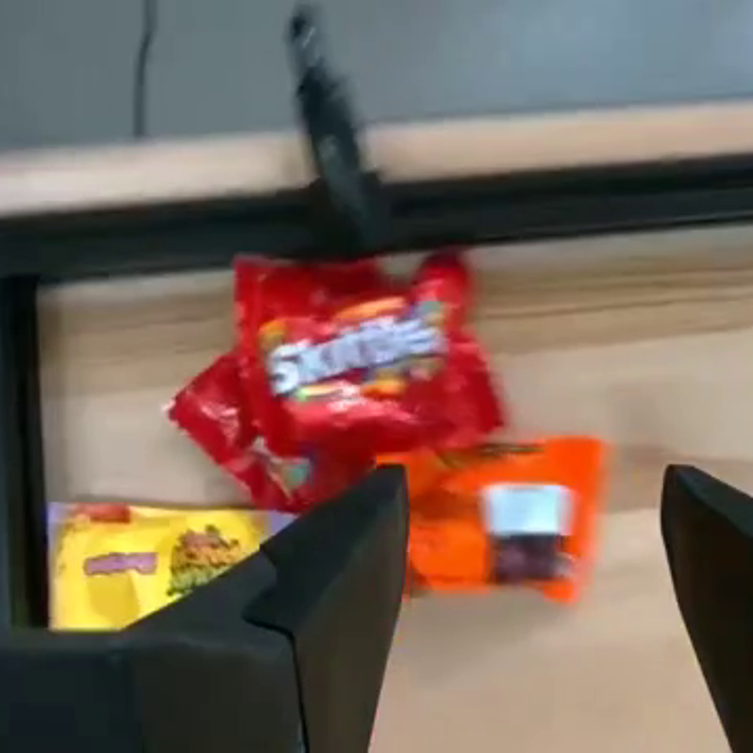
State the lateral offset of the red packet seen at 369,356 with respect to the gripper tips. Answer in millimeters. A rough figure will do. Left: 44 millimeters.
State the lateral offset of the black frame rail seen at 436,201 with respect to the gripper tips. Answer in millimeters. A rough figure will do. Left: 25 millimeters.
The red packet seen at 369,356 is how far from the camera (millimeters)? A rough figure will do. 204 millimeters.
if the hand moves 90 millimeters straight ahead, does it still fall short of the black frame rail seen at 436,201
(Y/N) Y.
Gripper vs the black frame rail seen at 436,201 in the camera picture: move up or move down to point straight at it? Up.
